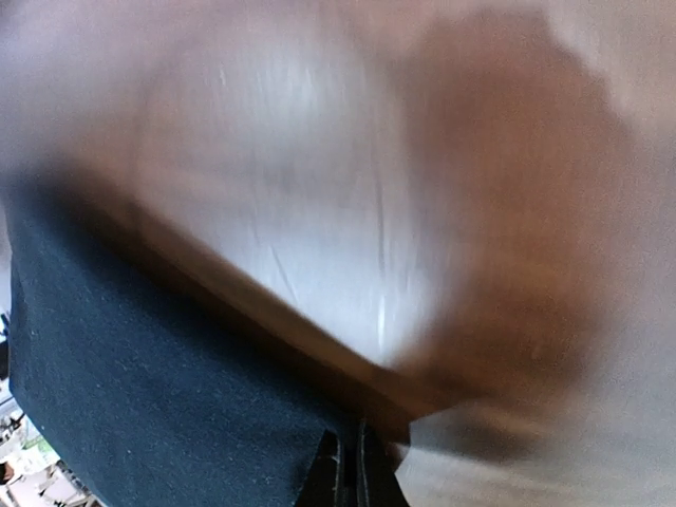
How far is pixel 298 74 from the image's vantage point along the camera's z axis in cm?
7.3

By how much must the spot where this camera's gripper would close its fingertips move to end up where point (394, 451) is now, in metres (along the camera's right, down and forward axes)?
(0.014, 0.006, 0.005)

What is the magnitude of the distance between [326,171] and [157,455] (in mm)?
141

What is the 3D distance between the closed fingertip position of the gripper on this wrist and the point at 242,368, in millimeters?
38

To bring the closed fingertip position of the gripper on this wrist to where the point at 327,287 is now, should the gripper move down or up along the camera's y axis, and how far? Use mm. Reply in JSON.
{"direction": "up", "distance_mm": 46}

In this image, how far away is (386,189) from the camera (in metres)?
0.07

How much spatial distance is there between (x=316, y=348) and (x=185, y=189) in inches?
2.38

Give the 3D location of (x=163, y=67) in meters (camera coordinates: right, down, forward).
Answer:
(-0.055, -0.056, 0.090)

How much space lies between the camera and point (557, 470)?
2.92 inches

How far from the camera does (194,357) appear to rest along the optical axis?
103 mm

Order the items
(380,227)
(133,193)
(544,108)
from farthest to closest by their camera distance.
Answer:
(133,193) > (380,227) > (544,108)

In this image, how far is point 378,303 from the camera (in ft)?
0.27

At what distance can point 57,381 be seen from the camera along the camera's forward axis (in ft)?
0.49

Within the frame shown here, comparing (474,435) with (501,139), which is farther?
(474,435)

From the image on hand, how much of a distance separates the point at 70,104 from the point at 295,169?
132 mm

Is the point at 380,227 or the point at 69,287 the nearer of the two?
the point at 380,227

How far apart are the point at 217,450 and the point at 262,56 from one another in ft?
0.41

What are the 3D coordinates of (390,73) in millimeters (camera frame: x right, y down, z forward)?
(9, -35, 64)

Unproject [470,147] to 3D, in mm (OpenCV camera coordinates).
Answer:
(24, -19, 62)

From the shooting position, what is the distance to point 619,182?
51 millimetres

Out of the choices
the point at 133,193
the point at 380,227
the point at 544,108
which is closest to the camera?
the point at 544,108

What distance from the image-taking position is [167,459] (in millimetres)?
123

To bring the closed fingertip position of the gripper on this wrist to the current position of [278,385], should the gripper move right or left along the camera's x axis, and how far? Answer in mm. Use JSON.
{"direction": "left", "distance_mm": 20}

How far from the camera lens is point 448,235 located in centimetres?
7.0

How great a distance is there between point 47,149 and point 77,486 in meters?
3.83

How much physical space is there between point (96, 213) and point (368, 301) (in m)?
0.13

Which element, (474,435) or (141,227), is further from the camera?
(141,227)
